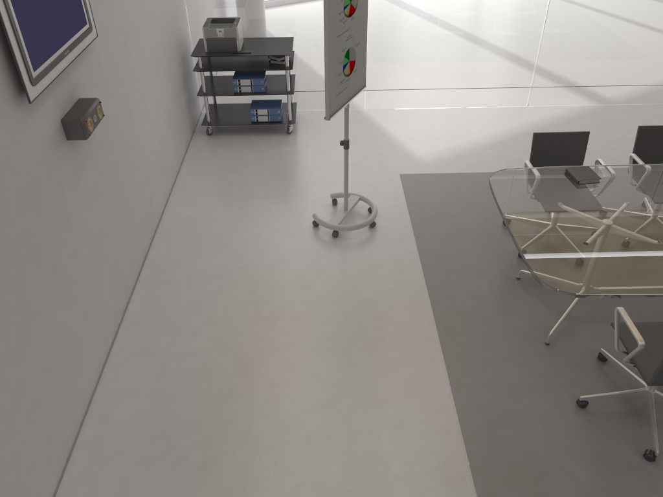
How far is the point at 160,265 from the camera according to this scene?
14.2 ft

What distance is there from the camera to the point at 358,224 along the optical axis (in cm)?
455

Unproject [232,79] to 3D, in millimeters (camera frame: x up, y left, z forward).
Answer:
(1698, 990, 5760)

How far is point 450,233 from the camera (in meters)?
4.62

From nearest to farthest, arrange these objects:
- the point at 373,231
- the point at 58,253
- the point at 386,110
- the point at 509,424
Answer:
the point at 58,253 → the point at 509,424 → the point at 373,231 → the point at 386,110

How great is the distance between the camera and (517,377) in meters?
3.42

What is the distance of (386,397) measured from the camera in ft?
10.9

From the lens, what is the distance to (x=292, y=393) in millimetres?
3350

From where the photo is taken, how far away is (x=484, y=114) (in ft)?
21.2

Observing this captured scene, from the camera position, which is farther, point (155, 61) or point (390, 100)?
point (390, 100)

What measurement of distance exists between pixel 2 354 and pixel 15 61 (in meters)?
1.26

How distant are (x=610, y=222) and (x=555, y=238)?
41 cm

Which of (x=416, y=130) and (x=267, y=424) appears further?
(x=416, y=130)

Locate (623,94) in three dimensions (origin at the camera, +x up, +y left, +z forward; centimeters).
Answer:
(177, -334, 657)

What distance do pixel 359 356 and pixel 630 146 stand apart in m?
4.01

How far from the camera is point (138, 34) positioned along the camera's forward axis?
4353 mm

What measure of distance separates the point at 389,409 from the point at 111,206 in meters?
2.17

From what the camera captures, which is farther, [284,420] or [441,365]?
[441,365]

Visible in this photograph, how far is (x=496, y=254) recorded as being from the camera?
4.40 m

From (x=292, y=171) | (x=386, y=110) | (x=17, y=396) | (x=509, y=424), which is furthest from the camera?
(x=386, y=110)

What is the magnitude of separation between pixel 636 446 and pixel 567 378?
1.66 feet

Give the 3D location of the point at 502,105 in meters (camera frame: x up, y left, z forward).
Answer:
(1.65, -1.97, 6.61)

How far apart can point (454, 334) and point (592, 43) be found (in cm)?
424
